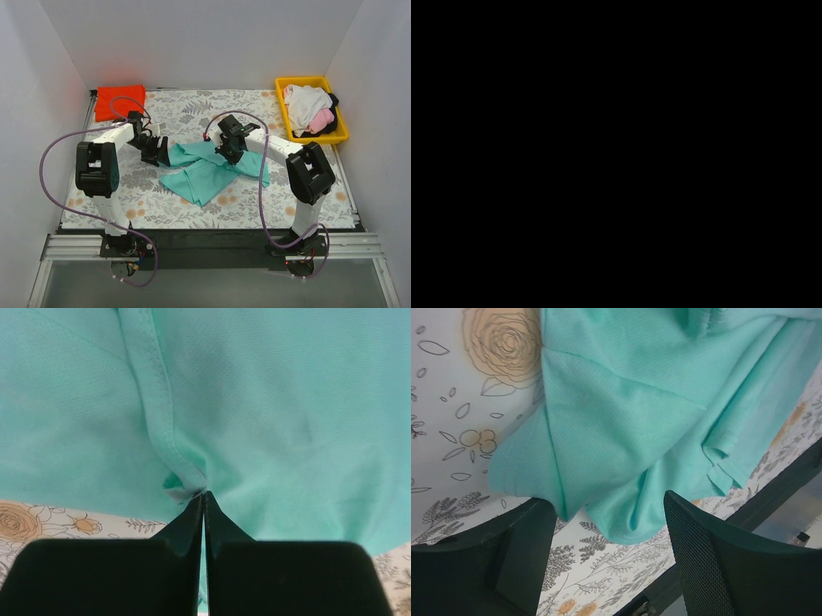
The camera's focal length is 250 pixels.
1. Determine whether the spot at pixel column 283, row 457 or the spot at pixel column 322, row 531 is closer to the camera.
spot at pixel column 283, row 457
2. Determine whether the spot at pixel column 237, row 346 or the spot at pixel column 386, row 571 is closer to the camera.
spot at pixel column 237, row 346
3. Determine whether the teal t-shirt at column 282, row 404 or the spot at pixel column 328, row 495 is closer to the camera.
teal t-shirt at column 282, row 404
